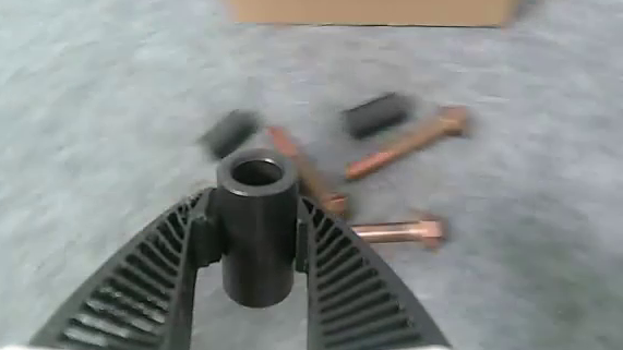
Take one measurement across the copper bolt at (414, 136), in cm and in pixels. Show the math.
Real span ≈ 7.1 cm
Opposite edges: (347, 165), (468, 114)
Span in the image = √((468 - 347)² + (165 - 114)²) = 131 px
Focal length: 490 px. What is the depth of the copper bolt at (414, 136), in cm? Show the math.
Distance from the camera = focal length × real span / span in the image = 490 × 7.1 / 131 = 26.6 cm
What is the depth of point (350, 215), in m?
0.271
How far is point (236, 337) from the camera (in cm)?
25.5
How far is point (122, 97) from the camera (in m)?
0.356
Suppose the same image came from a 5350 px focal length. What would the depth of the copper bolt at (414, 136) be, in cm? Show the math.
Distance from the camera = focal length × real span / span in the image = 5350 × 7.1 / 131 = 290.0 cm
